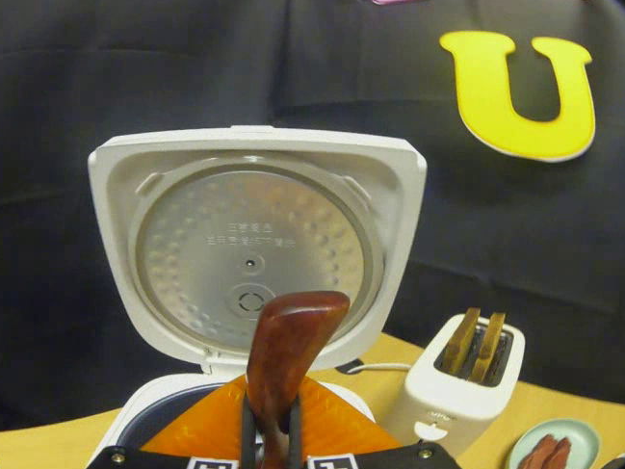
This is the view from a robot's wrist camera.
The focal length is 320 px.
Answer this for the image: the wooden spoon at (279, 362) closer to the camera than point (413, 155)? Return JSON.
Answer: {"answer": true}
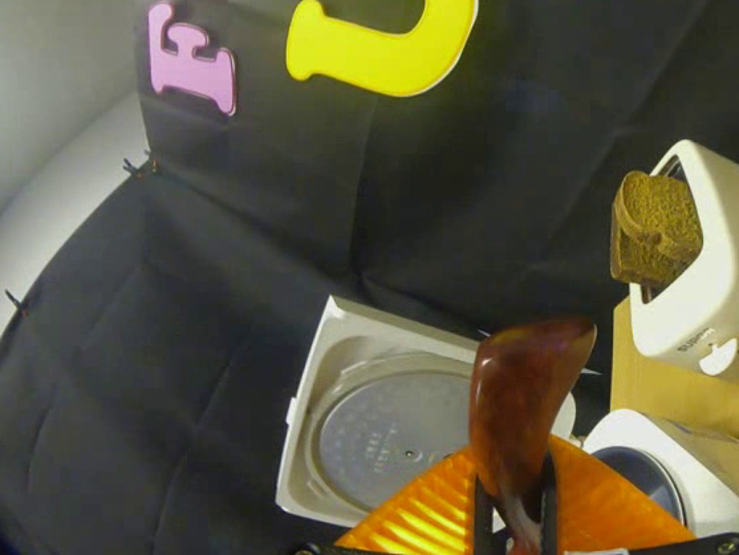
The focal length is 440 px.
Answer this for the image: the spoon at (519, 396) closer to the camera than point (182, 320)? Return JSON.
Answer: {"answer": true}
